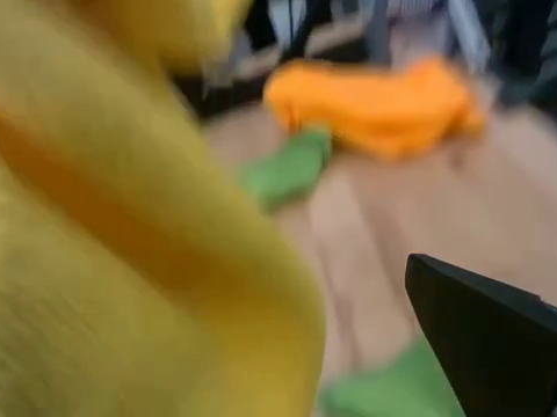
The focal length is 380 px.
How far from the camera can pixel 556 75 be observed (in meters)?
0.618

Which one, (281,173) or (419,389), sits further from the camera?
(281,173)

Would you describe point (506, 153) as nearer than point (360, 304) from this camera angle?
No

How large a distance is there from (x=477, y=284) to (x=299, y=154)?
0.353 m

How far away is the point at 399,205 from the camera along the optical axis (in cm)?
36.4

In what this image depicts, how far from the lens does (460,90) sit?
40.0cm

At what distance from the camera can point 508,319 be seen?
0.238ft

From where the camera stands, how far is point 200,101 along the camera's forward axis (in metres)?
0.610

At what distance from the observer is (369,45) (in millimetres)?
508

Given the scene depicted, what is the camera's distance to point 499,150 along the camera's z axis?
37.3 centimetres

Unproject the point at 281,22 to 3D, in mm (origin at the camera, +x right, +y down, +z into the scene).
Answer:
(6, -480, 973)

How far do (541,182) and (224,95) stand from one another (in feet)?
1.498

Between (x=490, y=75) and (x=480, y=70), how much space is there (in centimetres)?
1.8

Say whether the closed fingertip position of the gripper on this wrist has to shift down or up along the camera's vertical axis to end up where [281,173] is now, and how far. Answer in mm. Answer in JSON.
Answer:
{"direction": "up", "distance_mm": 59}

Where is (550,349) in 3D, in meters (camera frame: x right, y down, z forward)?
(0.044, 0.023, 0.064)

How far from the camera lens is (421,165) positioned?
0.393 meters

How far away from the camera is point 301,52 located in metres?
0.604

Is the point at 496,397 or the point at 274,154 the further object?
the point at 274,154

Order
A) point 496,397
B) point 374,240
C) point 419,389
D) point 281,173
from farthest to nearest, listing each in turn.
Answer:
point 281,173
point 374,240
point 419,389
point 496,397

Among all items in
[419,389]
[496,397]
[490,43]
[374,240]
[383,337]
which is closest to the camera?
[496,397]

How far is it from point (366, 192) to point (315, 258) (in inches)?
3.62

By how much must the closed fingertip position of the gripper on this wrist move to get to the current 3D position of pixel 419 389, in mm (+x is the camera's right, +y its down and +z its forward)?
(83, 89, 121)

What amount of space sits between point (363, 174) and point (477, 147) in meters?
0.111

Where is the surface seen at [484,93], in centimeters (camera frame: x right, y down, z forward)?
(23.1, -13.0, 44.1)

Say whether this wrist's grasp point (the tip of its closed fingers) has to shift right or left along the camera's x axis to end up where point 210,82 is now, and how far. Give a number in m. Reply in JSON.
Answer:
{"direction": "left", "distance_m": 0.121}

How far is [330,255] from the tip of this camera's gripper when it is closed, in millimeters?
243
